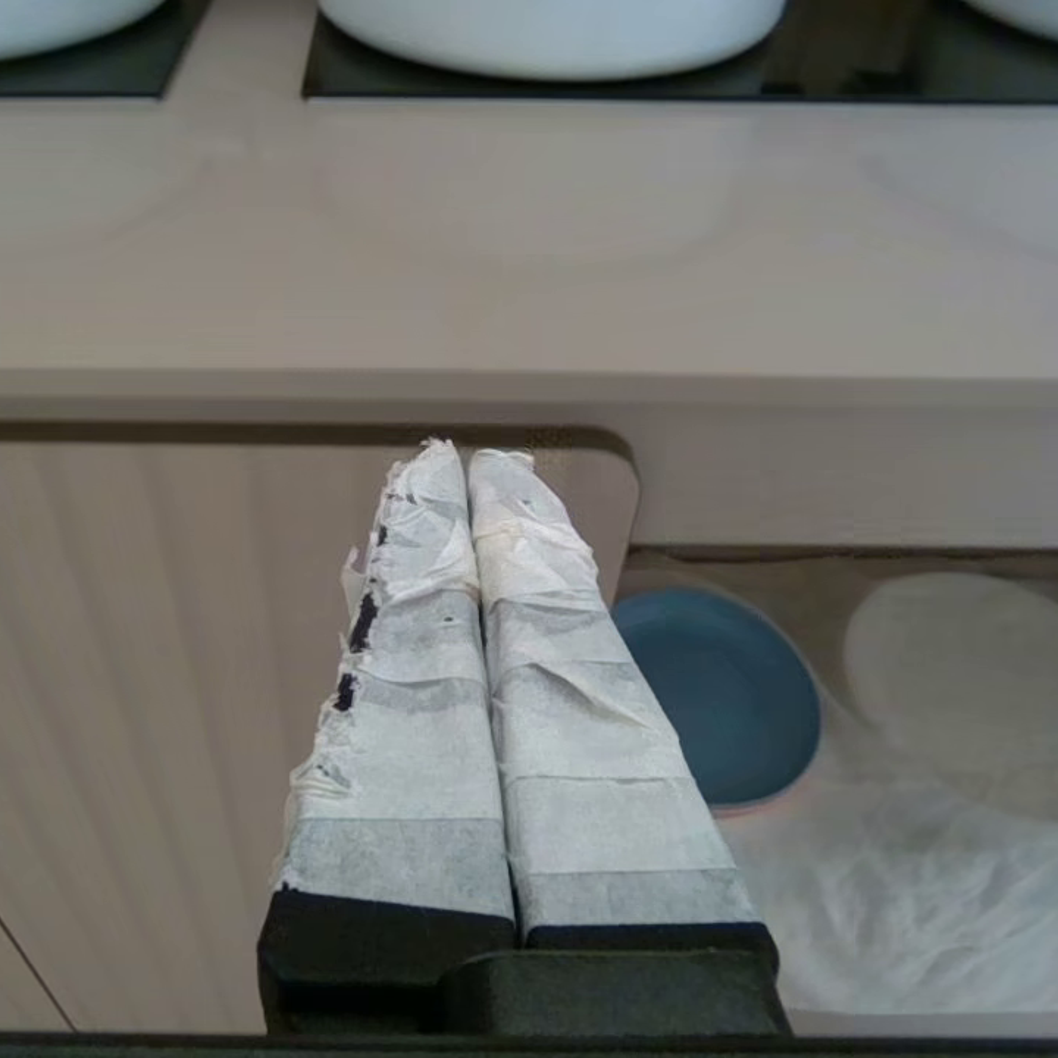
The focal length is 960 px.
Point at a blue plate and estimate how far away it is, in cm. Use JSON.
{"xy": [726, 673], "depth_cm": 77.6}
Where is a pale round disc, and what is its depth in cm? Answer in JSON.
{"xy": [1001, 692], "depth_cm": 77.2}
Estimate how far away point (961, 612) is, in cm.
82.2
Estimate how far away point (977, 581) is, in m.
0.841
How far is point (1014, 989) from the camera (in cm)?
78.4
